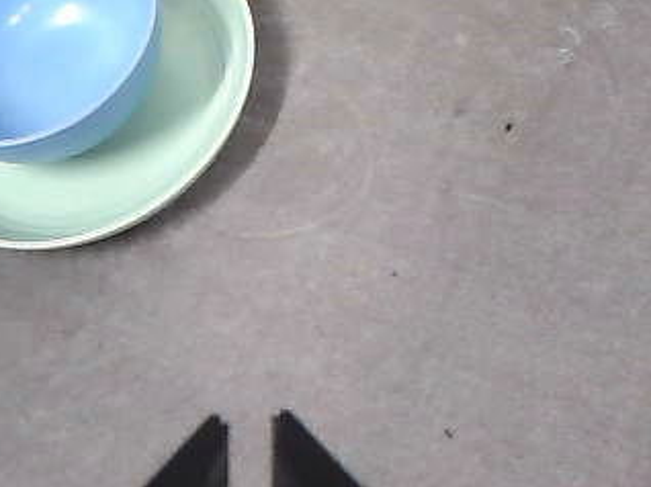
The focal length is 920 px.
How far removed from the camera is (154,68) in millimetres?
440

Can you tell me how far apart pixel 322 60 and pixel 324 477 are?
38.8 cm

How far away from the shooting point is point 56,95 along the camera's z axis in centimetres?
47.0

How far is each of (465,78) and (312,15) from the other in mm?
89

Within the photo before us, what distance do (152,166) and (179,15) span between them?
0.085 meters

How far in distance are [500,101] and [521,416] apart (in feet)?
0.498

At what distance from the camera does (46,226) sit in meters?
0.439

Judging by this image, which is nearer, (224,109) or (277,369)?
(277,369)

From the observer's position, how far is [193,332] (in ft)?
1.374

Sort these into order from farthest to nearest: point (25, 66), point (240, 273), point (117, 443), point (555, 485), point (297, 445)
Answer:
point (25, 66)
point (240, 273)
point (117, 443)
point (555, 485)
point (297, 445)

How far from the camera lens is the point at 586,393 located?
38.8cm

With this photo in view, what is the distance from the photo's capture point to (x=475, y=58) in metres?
0.460

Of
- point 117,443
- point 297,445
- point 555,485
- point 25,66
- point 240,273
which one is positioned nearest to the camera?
point 297,445

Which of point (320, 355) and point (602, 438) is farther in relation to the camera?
point (320, 355)

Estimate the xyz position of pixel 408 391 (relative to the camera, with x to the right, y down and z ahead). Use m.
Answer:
(0.035, 0.063, 0.397)

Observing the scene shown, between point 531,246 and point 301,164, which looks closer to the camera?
point 531,246

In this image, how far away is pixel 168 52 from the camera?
472 mm

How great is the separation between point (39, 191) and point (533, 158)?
239mm

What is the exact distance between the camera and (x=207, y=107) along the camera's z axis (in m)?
0.459

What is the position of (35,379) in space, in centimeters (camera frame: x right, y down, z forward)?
(-13.4, 6.3, 41.9)

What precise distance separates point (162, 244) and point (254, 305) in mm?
57

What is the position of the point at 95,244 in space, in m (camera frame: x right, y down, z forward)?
(-0.113, 0.001, 0.445)

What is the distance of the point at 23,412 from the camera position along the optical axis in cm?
41.4
